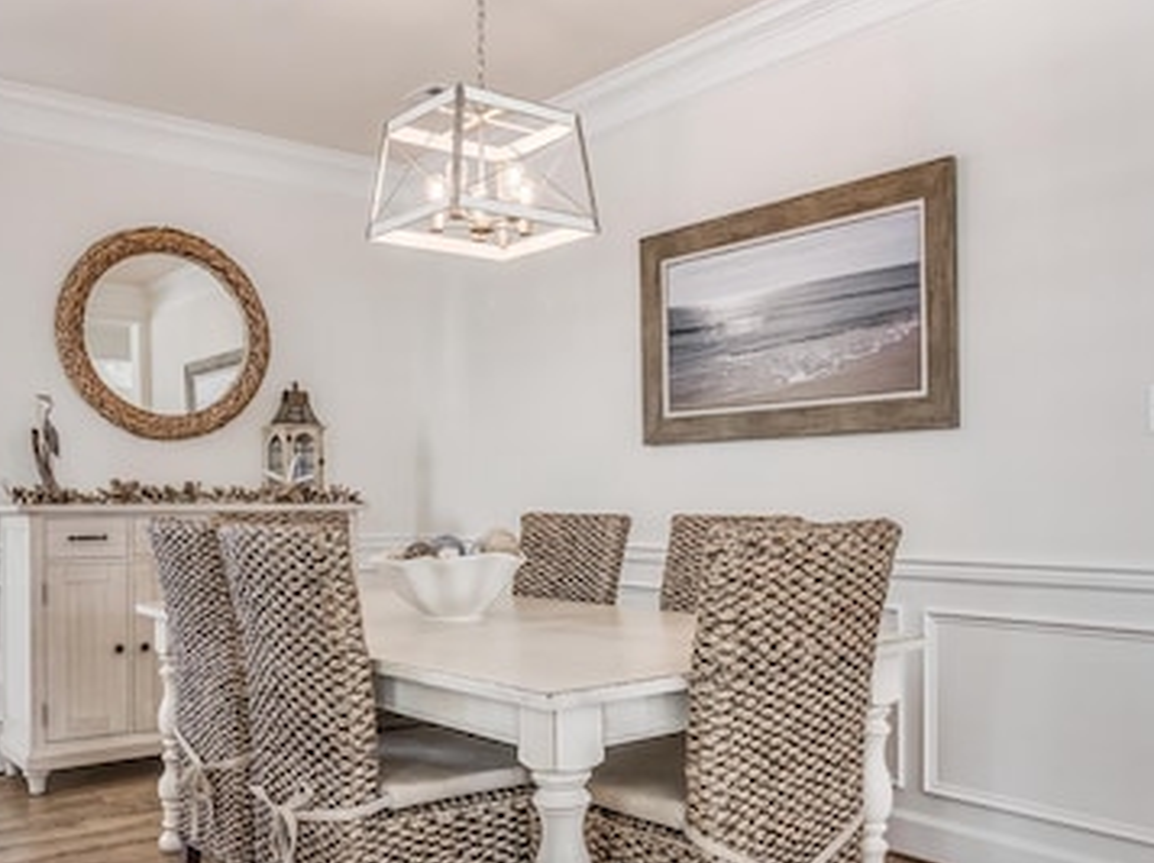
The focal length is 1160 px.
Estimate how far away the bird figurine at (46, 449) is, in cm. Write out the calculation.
Edges: (42, 393), (50, 493)
Actual size ~ 37.9 cm
Apparent size = sqrt((50 - 42)**2 + (493 - 393)**2) = 100 px
Distance = focal length * actual size / apparent size = 1160 * 37.9 / 100 = 439.6 cm
